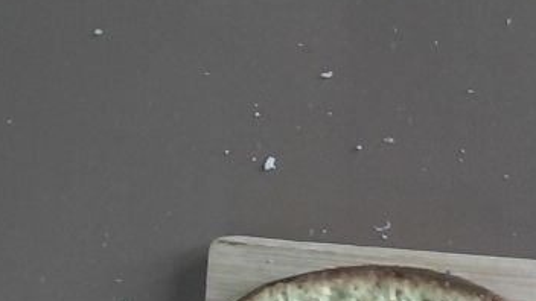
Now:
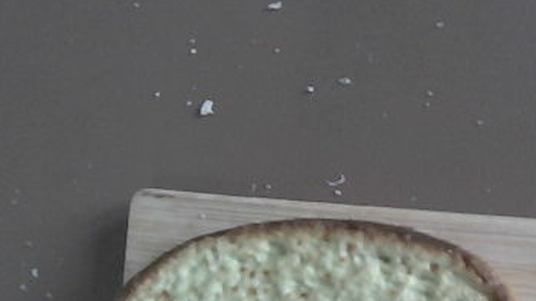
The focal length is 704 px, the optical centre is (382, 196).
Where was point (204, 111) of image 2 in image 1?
[268, 166]
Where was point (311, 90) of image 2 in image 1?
[359, 148]
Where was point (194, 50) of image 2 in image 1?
[257, 113]
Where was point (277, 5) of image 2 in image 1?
[329, 74]
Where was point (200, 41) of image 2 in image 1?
[262, 105]
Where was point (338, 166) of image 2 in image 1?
[385, 214]
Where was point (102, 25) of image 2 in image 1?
[177, 91]
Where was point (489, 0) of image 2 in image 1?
[512, 70]
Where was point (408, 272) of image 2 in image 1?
out of view
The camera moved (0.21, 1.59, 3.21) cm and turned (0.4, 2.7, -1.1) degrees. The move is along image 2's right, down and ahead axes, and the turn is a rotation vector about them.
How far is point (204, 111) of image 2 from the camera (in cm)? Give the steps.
Same point in image 1: (268, 166)
Lens distortion: small
Corrected for the turn = (268, 166) rotated by (-0.4, -2.7, 1.1) degrees = (234, 168)
Disparity in y = 168 − 111 = 57 px
Pixels from centre = 168 − 196 = -28 px
Depth = (focal length × move down − pixels from centre × move ahead) / disparity = (704 × 1.59 − (-28) × 3.21) / 57 = (1119.36 − (-89.88)) / 57 = 1209.24 / 57 = 21.2 cm
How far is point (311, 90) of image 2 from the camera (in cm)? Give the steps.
Same point in image 1: (359, 148)
Lens distortion: small
Corrected for the turn = (359, 148) rotated by (-0.4, -2.7, 1.1) degrees = (327, 152)
Disparity in y = 152 − 90 = 62 px
Pixels from centre = 152 − 196 = -44 px
Depth = (focal length × move down − pixels from centre × move ahead) / disparity = (704 × 1.59 − (-44) × 3.21) / 62 = (1119.36 − (-141.24)) / 62 = 1260.6 / 62 = 20.3 cm
